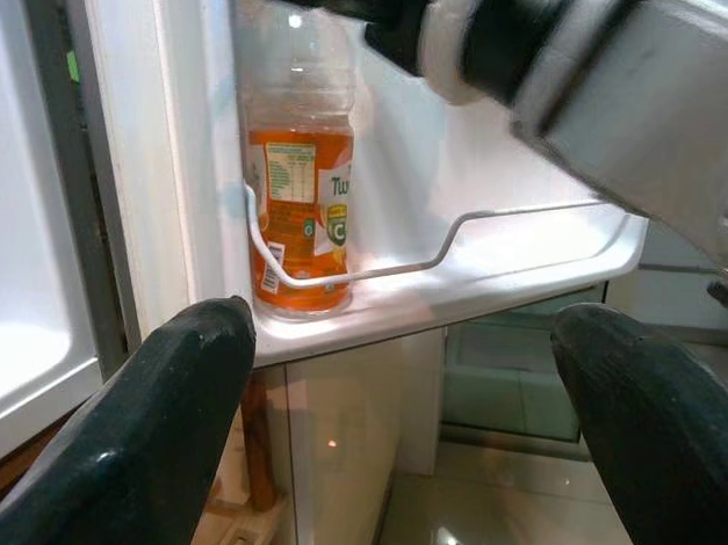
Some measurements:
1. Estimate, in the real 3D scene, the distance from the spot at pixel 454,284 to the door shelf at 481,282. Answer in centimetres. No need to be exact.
2 cm.
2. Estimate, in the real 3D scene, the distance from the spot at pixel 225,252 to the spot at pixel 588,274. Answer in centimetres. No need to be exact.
25 cm.
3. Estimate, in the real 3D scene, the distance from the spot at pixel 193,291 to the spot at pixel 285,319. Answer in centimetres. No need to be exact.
5 cm.
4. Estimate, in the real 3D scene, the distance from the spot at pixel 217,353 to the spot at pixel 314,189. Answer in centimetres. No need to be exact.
17 cm.
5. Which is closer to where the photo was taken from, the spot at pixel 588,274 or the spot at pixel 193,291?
The spot at pixel 193,291.
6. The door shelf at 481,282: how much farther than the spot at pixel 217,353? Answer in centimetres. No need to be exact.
24 cm.
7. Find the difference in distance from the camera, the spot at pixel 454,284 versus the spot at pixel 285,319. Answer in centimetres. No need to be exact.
6 cm.
